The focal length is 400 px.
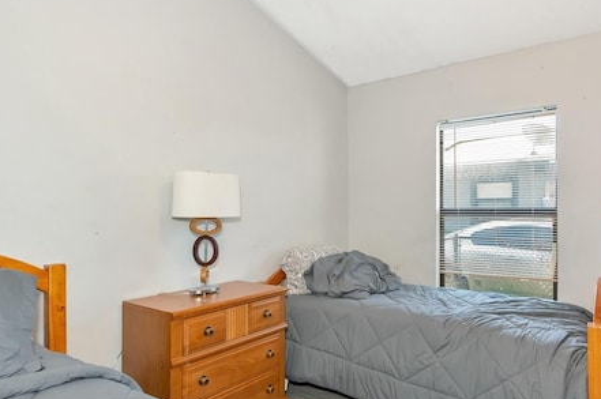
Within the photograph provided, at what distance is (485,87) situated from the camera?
117 inches

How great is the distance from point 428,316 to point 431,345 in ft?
0.51

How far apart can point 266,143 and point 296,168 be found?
36cm

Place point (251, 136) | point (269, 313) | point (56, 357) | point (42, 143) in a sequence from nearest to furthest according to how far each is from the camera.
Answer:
point (56, 357)
point (42, 143)
point (269, 313)
point (251, 136)

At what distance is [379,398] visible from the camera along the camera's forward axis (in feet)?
7.08

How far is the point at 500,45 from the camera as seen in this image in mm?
2816

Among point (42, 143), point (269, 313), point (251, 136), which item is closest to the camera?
point (42, 143)

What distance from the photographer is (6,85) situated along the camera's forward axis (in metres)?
1.83

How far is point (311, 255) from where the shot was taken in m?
2.98

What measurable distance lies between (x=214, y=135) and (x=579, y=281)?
2.59 meters

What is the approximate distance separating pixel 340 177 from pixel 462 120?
1160 millimetres

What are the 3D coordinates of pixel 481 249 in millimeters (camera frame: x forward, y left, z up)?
(2996, -1419, -394)

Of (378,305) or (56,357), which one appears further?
(378,305)

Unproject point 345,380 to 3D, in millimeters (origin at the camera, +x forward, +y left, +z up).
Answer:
(2306, -272, -1079)

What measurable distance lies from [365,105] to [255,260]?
178cm

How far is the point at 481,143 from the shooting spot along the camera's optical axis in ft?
9.95

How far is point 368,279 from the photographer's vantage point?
107 inches

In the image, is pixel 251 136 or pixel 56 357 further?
pixel 251 136

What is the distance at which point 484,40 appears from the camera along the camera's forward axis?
9.18 feet

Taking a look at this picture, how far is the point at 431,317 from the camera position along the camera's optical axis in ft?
6.86

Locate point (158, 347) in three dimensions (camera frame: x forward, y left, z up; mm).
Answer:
(1878, 645, -689)

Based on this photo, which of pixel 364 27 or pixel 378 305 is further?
pixel 364 27

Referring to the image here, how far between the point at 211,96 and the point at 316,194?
1.21 m
